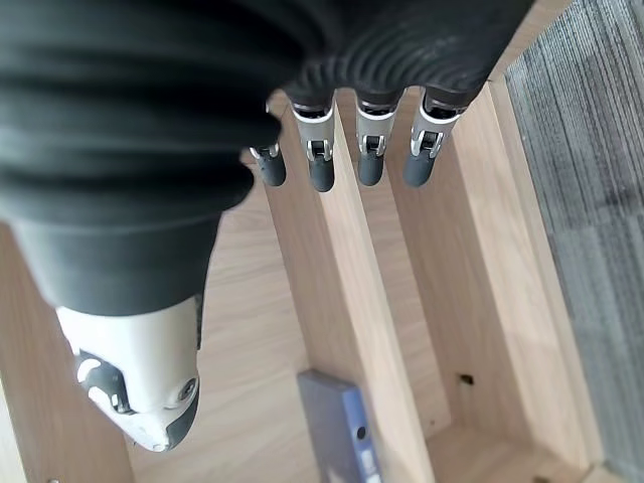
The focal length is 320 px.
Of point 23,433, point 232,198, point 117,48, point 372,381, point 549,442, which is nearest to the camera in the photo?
point 117,48

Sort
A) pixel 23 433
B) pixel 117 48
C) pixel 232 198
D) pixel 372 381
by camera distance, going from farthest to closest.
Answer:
pixel 372 381 > pixel 23 433 > pixel 232 198 > pixel 117 48

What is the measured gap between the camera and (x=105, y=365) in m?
0.068

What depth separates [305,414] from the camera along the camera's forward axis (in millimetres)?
723

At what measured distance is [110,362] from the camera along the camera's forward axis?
6.8cm

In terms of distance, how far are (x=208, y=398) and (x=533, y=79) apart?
920 mm

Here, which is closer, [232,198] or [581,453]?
[232,198]

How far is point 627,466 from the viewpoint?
1.877ft

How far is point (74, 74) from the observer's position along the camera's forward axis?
0.040 meters

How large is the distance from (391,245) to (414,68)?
84.1 centimetres

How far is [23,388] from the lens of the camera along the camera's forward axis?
0.884 ft

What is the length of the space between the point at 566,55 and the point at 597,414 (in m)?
0.686

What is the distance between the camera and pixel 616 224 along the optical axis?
1.786ft

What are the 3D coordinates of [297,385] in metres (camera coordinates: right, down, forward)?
(-0.024, 0.298, 0.733)

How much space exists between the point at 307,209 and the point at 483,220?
0.393 meters

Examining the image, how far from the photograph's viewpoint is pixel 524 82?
0.635m

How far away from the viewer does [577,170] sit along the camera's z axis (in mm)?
582

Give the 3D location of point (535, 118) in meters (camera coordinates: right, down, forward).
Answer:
(0.456, -0.280, 0.629)

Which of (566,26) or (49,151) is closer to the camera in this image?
(49,151)

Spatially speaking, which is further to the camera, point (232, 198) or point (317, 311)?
point (317, 311)

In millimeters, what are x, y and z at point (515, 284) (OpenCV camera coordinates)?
(430, 54, 654)

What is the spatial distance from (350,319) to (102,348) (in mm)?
498

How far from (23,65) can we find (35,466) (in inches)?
14.23
